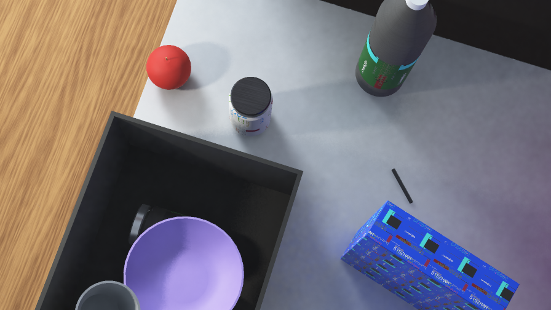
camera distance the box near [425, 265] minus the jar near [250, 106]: -0.21 m.
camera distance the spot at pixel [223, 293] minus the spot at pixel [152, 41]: -1.02 m.
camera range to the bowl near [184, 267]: 1.16 m.
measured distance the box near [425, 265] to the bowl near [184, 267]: 0.37 m.
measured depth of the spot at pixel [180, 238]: 1.17 m.
